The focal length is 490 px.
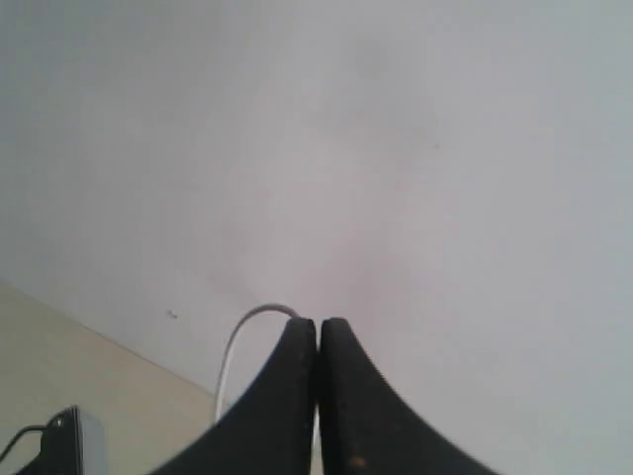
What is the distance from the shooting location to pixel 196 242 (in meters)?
0.729

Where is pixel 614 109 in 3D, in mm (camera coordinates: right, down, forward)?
(287, -104, 471)

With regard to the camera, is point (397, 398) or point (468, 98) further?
point (468, 98)

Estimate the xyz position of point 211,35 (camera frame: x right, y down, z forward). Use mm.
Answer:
(-127, -224, 599)

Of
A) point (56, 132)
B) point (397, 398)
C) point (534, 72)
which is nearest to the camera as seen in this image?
point (397, 398)

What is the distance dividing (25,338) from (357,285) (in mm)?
610

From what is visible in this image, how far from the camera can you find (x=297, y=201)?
2.093 feet

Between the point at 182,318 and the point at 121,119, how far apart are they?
12.79 inches

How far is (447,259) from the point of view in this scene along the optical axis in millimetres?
588

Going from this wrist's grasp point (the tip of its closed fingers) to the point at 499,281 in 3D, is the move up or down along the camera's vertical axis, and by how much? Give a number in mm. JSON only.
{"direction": "down", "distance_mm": 42}

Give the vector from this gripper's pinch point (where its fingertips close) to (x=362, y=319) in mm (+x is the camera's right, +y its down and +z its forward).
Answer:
(65, 105, 543)

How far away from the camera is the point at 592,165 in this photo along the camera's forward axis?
495 millimetres

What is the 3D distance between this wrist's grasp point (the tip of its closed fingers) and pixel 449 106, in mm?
456

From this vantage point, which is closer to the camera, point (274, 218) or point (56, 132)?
point (274, 218)

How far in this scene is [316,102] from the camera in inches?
22.76

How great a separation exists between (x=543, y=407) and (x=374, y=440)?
631 millimetres

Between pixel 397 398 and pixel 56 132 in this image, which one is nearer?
pixel 397 398

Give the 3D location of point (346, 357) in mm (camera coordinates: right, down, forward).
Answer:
(6, 27, 95)

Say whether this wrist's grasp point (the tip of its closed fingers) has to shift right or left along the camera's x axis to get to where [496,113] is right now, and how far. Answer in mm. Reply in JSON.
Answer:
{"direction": "right", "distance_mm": 189}

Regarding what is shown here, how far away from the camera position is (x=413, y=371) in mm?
659

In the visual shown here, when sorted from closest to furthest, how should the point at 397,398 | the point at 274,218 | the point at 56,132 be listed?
the point at 397,398
the point at 274,218
the point at 56,132

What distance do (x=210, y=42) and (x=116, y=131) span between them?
211 millimetres

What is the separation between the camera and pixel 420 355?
2.122 ft

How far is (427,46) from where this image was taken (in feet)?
1.673

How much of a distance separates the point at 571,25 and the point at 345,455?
506 millimetres

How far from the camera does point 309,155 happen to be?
1.994 feet

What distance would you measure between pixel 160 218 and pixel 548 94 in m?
0.542
